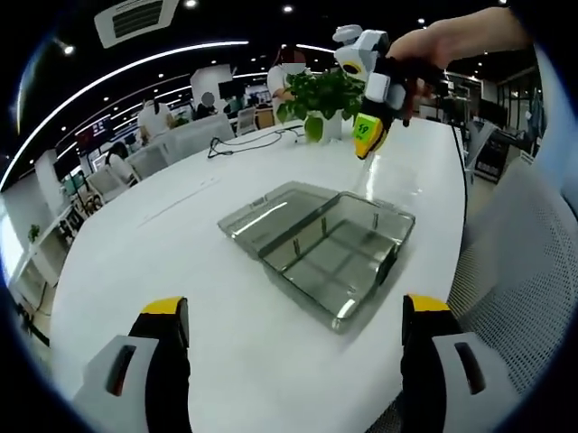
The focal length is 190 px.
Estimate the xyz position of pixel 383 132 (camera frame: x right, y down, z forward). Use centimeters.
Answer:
(9.8, -9.1, 17.7)

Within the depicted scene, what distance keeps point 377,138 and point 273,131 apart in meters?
0.972

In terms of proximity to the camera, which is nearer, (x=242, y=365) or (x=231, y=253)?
(x=242, y=365)

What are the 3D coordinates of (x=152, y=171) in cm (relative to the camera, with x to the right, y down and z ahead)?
(-133.5, -41.3, 140.3)

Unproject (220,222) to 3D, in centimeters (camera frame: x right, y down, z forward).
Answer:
(-11.2, 1.0, 27.9)

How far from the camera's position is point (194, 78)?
12.158 ft

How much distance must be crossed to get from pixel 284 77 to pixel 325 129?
1082mm

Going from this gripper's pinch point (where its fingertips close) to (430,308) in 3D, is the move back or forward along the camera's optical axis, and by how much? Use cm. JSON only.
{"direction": "back", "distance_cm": 4.1}

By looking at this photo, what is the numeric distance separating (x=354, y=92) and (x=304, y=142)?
28.2 cm

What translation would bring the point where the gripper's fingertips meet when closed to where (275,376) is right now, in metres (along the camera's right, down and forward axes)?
(-0.019, 0.084, 0.008)

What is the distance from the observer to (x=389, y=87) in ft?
0.487

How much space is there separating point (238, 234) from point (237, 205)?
13.7 cm

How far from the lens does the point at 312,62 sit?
12.977 ft

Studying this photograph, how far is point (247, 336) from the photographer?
6.27 inches

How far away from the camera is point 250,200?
1.259 ft

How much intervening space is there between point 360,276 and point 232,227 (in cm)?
18.7

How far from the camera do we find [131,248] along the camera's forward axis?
0.998 feet

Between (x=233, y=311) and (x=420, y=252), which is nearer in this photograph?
(x=233, y=311)

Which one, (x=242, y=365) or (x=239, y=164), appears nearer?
(x=242, y=365)

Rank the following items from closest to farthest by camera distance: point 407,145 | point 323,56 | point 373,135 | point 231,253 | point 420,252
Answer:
1. point 373,135
2. point 420,252
3. point 231,253
4. point 407,145
5. point 323,56

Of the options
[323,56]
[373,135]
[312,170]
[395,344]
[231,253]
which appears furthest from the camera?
[323,56]

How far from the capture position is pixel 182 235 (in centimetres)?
31.7

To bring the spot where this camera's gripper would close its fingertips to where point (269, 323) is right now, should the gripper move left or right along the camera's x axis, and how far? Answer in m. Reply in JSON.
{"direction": "left", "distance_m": 0.028}

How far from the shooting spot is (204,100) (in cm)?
307.5

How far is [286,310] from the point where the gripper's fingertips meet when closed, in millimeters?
78

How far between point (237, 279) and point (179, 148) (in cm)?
104.7

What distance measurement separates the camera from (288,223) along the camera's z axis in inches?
10.16
